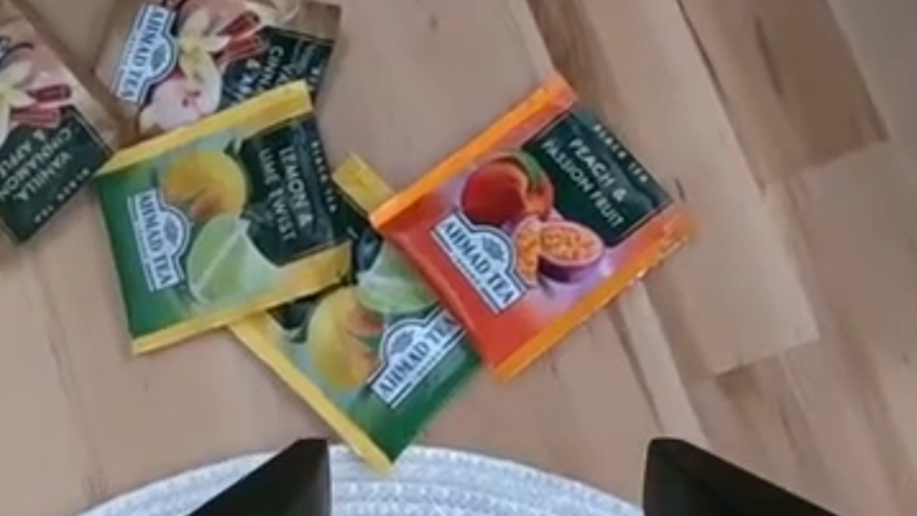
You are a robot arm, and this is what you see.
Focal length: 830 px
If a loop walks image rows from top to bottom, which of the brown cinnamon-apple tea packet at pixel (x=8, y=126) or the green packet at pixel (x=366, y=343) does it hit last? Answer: The green packet
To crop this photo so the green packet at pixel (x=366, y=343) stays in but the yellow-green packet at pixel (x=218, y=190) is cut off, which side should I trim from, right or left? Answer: Left
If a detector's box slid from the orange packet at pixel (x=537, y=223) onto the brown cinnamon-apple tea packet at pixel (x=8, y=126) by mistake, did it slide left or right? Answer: Left
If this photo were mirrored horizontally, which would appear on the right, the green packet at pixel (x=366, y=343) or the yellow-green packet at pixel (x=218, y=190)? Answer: The yellow-green packet
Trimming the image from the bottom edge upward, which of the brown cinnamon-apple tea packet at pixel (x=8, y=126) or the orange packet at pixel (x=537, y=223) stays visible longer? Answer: The brown cinnamon-apple tea packet
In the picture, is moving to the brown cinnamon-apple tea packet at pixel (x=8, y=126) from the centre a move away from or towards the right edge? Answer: Away from
